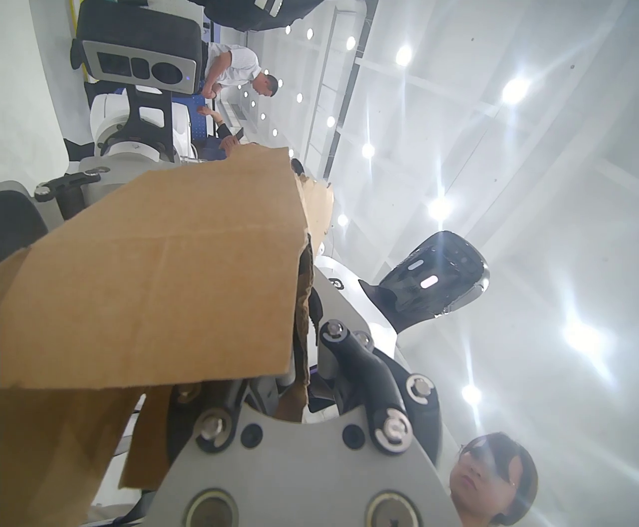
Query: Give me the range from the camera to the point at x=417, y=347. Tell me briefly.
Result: Roughly 430 centimeters.
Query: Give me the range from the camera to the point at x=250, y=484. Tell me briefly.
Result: Roughly 5 centimeters.
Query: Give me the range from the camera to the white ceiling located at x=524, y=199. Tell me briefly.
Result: Roughly 307 centimeters.
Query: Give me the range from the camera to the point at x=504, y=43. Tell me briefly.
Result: Roughly 277 centimeters.
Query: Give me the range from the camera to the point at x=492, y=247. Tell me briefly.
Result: Roughly 340 centimeters.
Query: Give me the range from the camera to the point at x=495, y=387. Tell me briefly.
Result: Roughly 338 centimeters.
